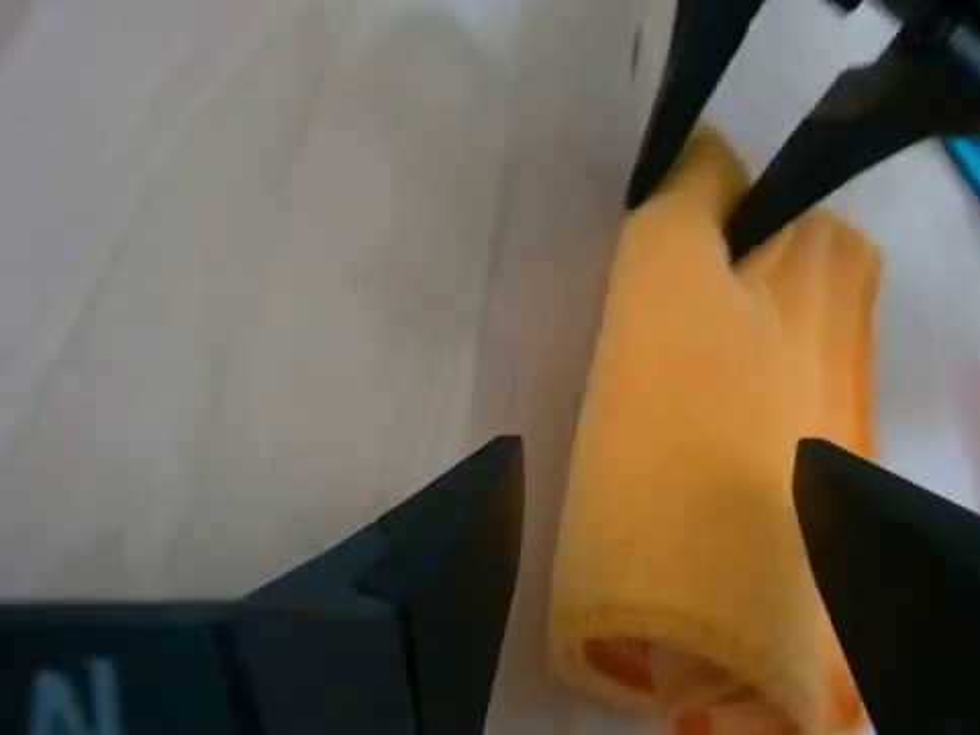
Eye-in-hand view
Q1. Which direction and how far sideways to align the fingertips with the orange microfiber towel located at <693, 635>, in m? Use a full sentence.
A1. In the left-right direction, the orange microfiber towel located at <693, 635> is displaced from the claw by 0.008 m to the right.

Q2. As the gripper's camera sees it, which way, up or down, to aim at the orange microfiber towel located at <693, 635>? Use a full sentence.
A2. Per the wrist feed, pointing the jaws at the orange microfiber towel located at <693, 635> needs a move down.

